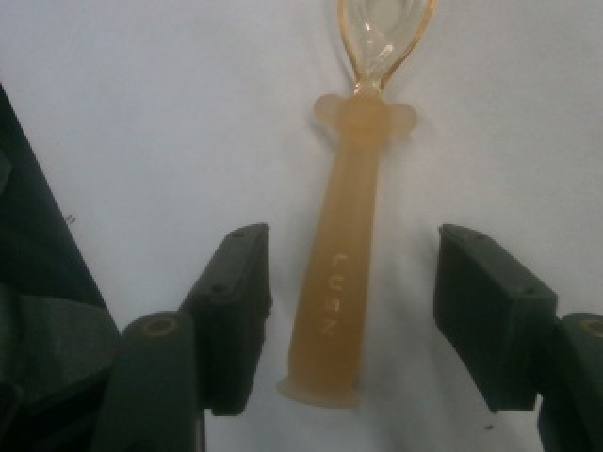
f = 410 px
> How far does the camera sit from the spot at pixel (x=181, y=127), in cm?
Approximately 13.0cm
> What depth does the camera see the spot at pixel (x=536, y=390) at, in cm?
Approximately 6.9cm
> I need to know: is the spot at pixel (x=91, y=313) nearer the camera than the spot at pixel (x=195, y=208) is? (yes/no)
No
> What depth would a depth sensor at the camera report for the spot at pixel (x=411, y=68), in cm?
Approximately 12.0cm
